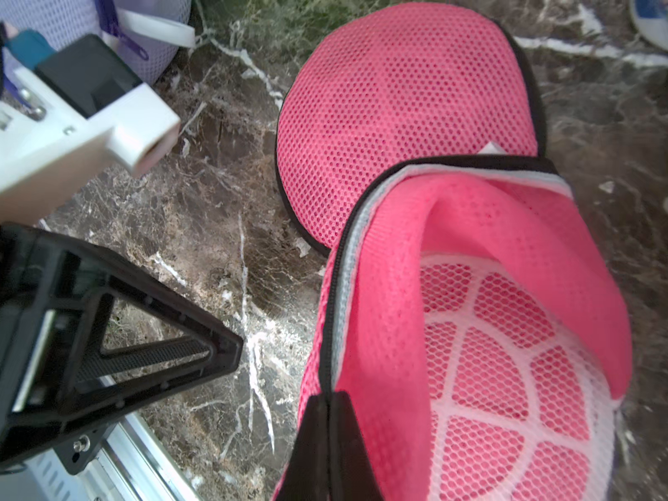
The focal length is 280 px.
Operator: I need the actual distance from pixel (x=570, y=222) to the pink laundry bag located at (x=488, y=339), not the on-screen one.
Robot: Roughly 6.7 centimetres
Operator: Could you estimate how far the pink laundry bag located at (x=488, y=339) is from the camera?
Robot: Roughly 15.3 centimetres
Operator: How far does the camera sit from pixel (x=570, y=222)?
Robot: Roughly 14.4 centimetres
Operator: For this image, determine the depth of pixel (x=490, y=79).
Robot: Roughly 16.9 centimetres
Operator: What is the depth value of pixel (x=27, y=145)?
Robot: Roughly 9.0 centimetres
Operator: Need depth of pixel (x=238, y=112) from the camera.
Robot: Roughly 23.0 centimetres
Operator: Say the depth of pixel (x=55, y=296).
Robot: Roughly 7.4 centimetres
